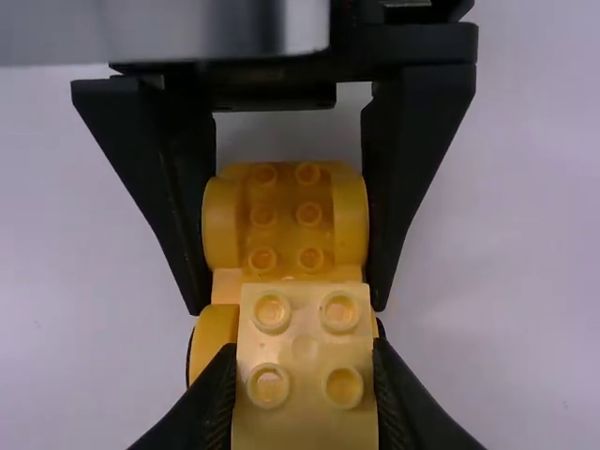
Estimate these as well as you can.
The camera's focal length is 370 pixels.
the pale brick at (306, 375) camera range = 0.085 m
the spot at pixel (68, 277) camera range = 0.148 m
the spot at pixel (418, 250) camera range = 0.147 m
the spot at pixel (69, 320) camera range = 0.141 m
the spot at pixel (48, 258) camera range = 0.151 m
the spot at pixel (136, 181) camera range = 0.101 m
